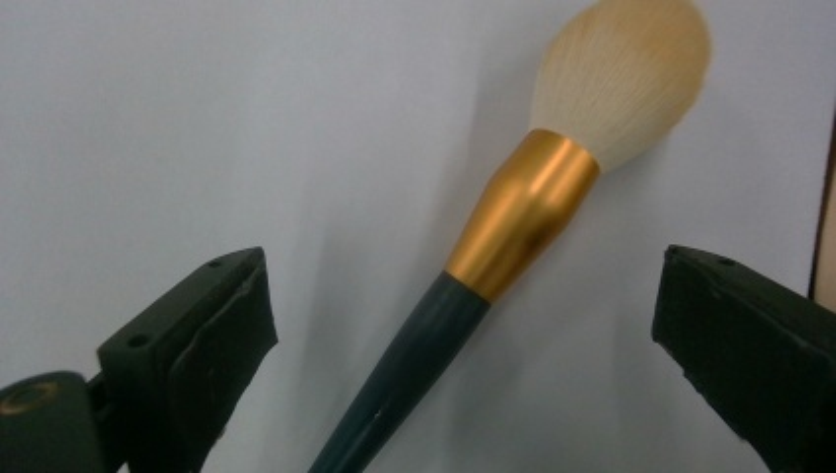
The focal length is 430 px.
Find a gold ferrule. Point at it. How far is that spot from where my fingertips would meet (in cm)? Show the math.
Where the fingertips would meet: pixel (455, 265), depth ≈ 11.4 cm
Gold ferrule: pixel (541, 182), depth ≈ 11.0 cm
Forward = object depth − fingertip depth = 11.0 − 11.4 = -0.4 cm
Right of the fingertips ≈ 2.2 cm
Down from the fingertips ≈ -2.2 cm
Straight-line distance = √(forward² + right² + down²) = √((-0.4)² + 2.2² + (-2.2)²) = 3.1 cm
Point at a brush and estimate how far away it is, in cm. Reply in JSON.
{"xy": [626, 60], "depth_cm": 10.6}
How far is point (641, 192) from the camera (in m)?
0.139
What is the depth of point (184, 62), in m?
0.134
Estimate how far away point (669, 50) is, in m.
0.105
